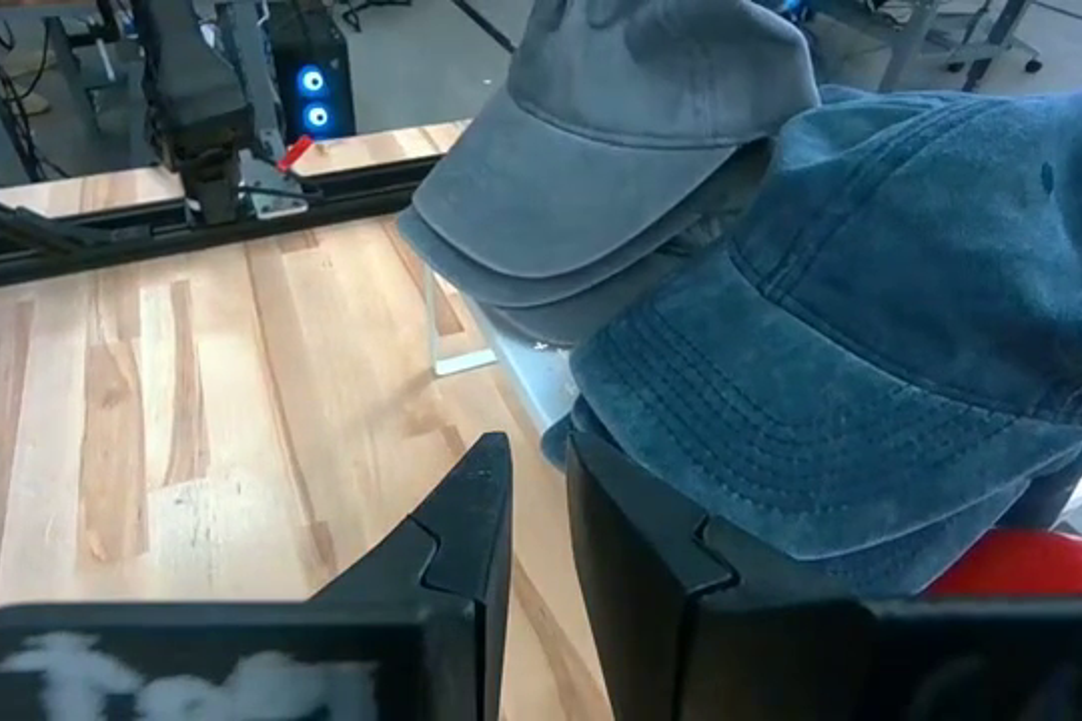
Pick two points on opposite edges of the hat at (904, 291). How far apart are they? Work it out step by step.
Actual size ≈ 13.2 cm
Opposite edges: (772, 168), (1076, 452)
Size in the image = √((1076 - 772)² + (452 - 168)²) = 416 px
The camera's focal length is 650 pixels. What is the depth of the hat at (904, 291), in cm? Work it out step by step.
Depth = focal length × actual size / size in the image = 650 × 13.2 / 416 = 20.6 cm
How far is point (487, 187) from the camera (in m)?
0.326
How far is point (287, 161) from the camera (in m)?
0.722
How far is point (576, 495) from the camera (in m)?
0.098
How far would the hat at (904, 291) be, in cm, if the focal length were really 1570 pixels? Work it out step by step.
Depth = focal length × actual size / size in the image = 1570 × 13.2 / 416 = 49.8 cm
